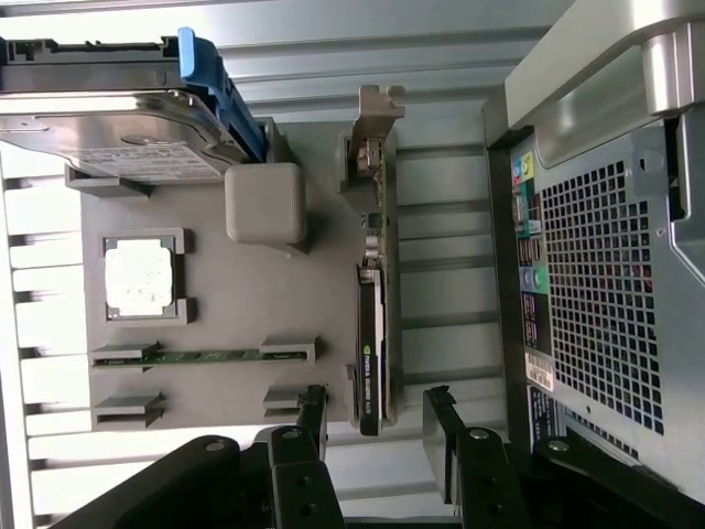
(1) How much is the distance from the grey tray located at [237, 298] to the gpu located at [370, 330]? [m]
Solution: 0.117 m.
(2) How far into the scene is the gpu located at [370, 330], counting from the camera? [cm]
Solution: 22.5 cm.
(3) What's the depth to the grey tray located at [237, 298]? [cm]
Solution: 30.1 cm.
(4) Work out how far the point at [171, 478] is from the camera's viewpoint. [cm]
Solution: 8.4 cm.
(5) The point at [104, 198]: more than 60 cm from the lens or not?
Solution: No.
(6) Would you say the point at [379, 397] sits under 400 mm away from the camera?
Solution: Yes.
